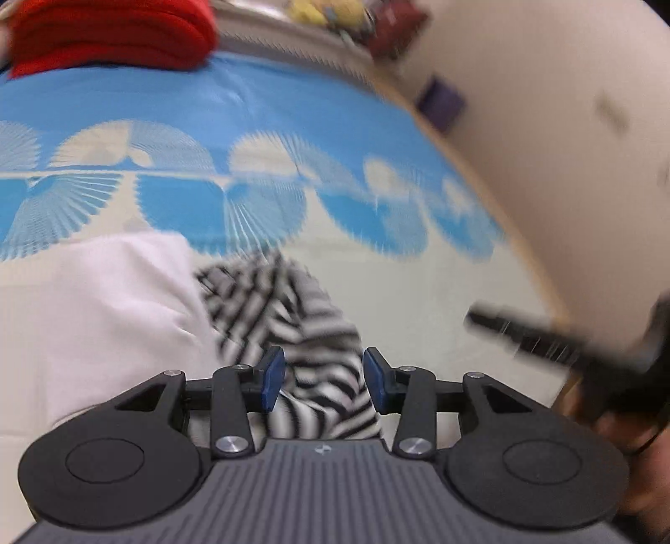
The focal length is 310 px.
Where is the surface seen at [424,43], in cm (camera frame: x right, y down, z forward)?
(47.5, -120.6, 119.4)

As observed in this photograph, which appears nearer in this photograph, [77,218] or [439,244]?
[77,218]

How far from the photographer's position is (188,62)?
0.59 meters

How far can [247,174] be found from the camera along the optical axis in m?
0.48

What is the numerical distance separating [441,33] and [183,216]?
5.131ft

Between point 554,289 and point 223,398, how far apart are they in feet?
4.05

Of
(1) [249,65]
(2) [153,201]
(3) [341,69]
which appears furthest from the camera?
(3) [341,69]

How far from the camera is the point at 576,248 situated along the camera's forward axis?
89.3cm

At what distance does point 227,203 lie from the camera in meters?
0.42

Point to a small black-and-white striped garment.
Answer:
[301, 335]

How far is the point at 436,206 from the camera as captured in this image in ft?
2.48

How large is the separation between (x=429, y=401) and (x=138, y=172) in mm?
462

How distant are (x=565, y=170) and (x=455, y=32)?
2.849 feet

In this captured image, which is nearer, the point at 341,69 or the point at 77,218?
the point at 77,218

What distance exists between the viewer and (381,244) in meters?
0.54

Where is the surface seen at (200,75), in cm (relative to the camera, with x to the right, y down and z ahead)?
(-33.9, -53.4, 62.8)

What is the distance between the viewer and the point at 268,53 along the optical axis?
36.20 inches

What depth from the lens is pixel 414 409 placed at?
75 mm
